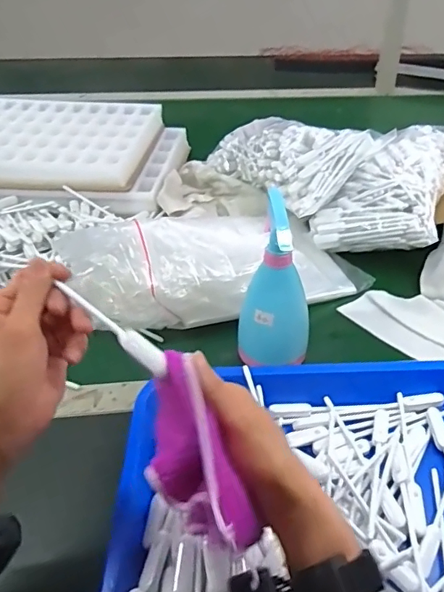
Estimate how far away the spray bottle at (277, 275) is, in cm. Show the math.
Edge pixels: (273, 186), (273, 365)
Actual span ~ 19.9 cm
Span in the image = 365 - 186 = 179 px
Focal length ~ 500 px
Depth = focal length * actual span / span in the image = 500 * 19.9 / 179 = 55.6 cm
